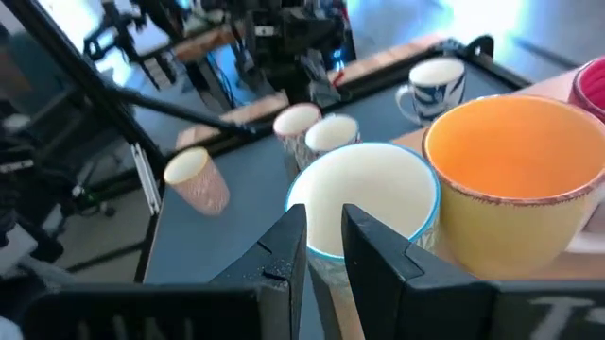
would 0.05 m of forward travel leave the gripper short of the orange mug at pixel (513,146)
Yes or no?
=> Yes
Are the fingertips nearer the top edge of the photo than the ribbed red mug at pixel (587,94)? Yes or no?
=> No.
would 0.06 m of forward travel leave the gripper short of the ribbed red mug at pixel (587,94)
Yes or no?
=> Yes
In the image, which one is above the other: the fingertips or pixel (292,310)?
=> In the image, the fingertips are above pixel (292,310).
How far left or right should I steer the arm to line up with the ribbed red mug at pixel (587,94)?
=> Around 0.166 m to the right.
